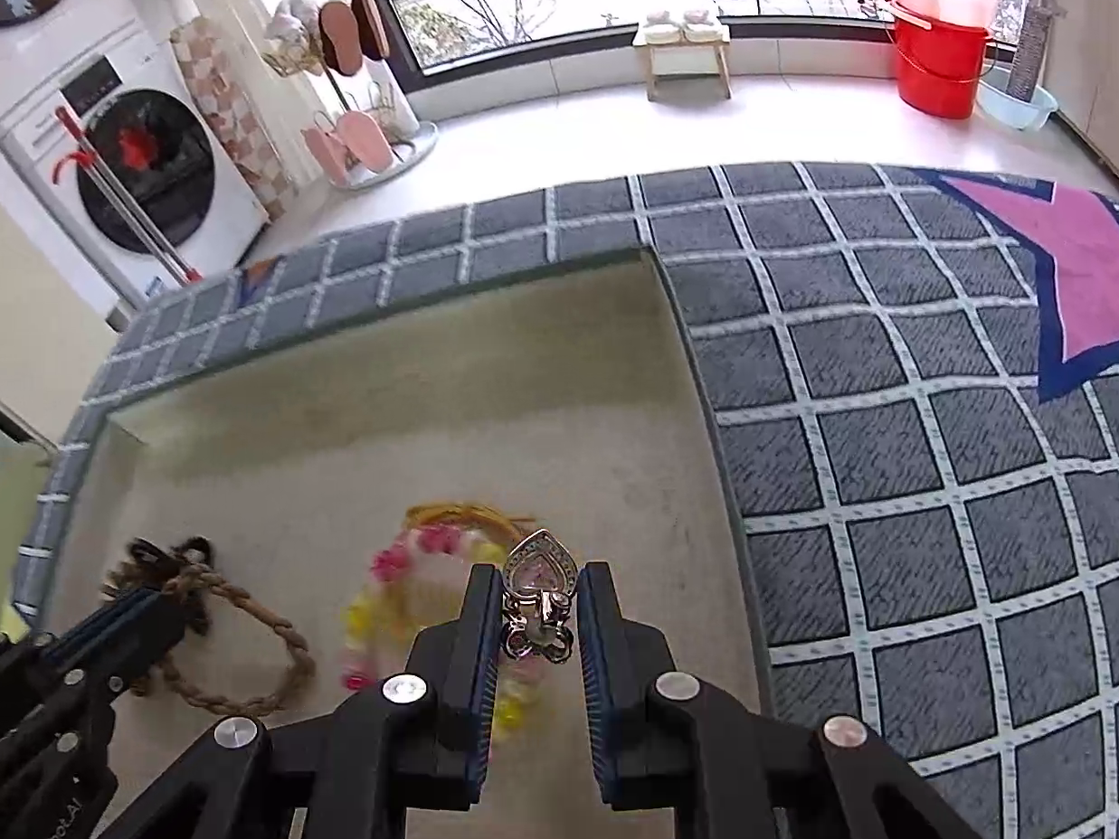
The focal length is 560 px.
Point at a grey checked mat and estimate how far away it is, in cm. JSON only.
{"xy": [958, 459], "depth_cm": 14.1}
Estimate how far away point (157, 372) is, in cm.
29.8
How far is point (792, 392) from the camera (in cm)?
17.3
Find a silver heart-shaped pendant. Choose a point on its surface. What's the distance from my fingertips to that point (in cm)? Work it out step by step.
Where the fingertips would meet: at (539, 595), depth ≈ 12.9 cm
Silver heart-shaped pendant: at (542, 595), depth ≈ 12.7 cm
Ahead = object depth - fingertip depth = 12.7 - 12.9 = -0.2 cm
Right of the fingertips ≈ 0.1 cm
Down from the fingertips ≈ -0.1 cm
Total distance = √(ahead² + right² + down²) = √((-0.2)² + 0.1² + (-0.1)²) = 0.2 cm
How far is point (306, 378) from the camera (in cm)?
21.5
